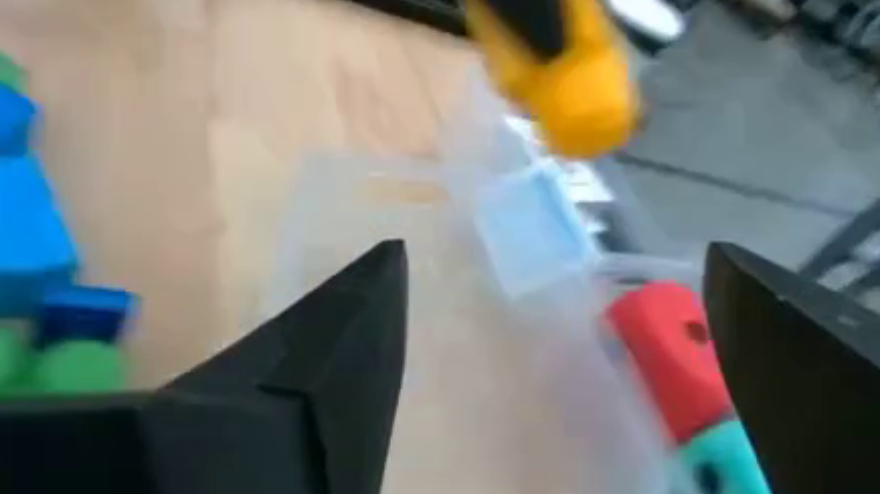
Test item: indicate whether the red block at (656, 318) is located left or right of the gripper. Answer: Right, no doubt.
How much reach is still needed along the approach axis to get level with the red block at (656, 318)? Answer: Around 0.217 m forward.
